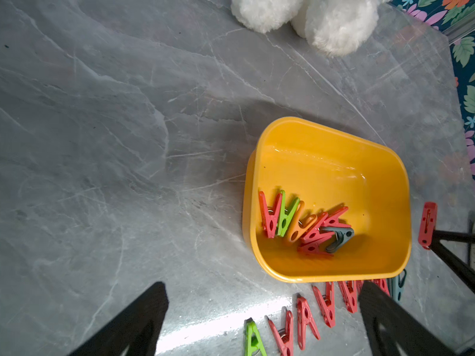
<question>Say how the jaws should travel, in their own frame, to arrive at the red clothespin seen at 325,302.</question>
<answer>Right 3.2 in, then down 7.2 in, then forward 4.5 in.</answer>
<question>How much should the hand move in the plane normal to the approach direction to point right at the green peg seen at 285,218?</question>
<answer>Right 0.9 in, then down 2.8 in.</answer>
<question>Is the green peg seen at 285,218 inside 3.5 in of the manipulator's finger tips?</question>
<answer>No.</answer>
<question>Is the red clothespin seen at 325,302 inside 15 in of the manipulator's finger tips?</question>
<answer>Yes.</answer>
